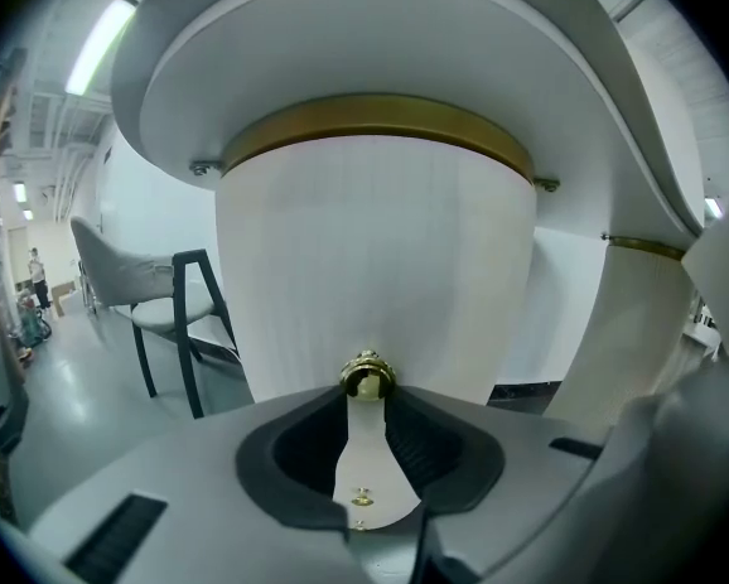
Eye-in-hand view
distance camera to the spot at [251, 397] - 28.9 inches
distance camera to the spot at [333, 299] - 4.5 inches
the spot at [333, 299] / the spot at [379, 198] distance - 2.5 inches
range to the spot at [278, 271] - 4.5 inches
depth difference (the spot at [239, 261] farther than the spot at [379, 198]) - 0.9 inches
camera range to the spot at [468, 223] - 4.1 inches
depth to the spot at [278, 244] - 4.3 inches
